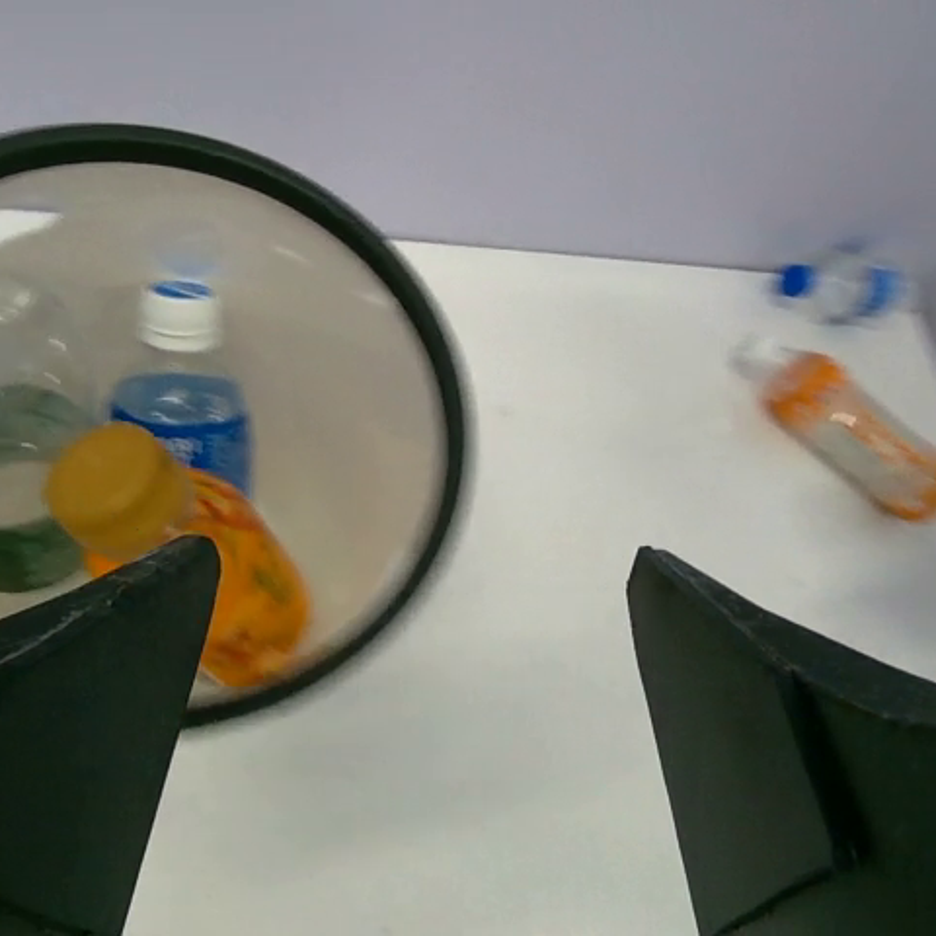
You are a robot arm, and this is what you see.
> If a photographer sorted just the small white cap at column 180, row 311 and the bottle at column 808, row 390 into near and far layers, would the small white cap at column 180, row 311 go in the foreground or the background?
the foreground
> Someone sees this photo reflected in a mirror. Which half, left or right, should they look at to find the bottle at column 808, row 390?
left
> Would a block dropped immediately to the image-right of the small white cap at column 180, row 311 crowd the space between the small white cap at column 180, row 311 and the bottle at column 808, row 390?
yes
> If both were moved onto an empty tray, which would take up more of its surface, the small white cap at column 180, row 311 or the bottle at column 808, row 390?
the bottle
